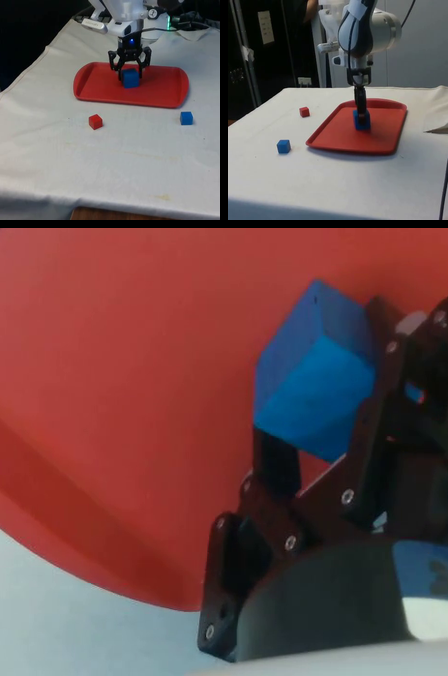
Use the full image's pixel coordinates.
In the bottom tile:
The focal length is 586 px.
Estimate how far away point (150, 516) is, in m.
0.352
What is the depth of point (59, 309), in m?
0.265
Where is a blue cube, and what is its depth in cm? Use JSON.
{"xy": [308, 377], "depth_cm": 21.2}
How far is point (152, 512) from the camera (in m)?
0.350
